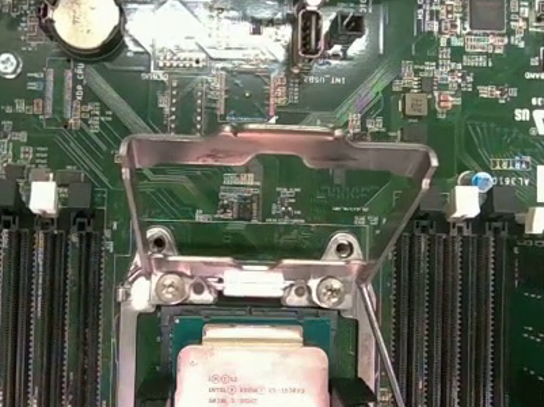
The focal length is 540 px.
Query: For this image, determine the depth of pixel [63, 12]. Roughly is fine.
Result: approximately 152 millimeters
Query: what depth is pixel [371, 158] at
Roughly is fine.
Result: approximately 167 millimeters
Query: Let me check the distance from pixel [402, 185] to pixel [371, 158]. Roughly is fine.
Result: approximately 13 millimeters
